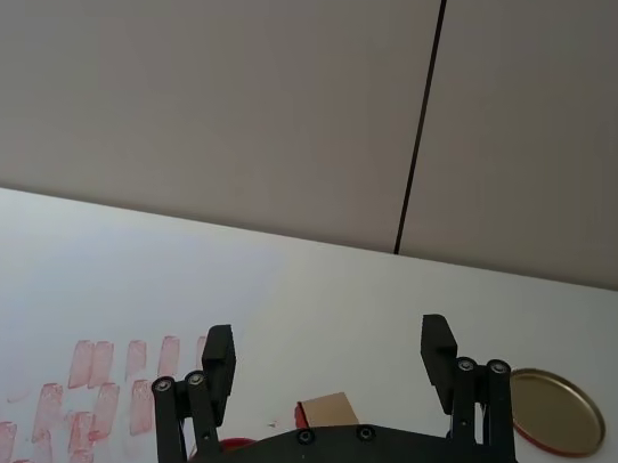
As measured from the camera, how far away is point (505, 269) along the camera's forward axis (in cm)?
43.2

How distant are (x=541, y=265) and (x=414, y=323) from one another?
150mm

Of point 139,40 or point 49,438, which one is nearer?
point 49,438

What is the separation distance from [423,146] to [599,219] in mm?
166

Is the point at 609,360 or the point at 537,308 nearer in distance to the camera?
the point at 609,360

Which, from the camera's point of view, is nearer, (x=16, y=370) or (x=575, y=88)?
(x=16, y=370)

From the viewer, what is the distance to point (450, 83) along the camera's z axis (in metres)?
0.349

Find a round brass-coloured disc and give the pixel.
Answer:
(551, 409)

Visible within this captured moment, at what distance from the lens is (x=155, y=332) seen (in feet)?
1.120

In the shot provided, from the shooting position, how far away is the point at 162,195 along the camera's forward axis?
0.467 metres

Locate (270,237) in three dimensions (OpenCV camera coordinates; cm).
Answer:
(-3.8, 0.6, 44.7)

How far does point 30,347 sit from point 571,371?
398 mm

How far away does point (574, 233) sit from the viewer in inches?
15.58

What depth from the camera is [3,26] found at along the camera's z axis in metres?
0.401

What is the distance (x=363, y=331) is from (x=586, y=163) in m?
0.228

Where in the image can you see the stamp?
(328, 409)

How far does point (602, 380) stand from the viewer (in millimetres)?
334

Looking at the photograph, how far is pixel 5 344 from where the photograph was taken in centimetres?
32.1

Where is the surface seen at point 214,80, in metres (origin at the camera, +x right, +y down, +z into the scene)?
(-0.082, -0.132, 0.389)
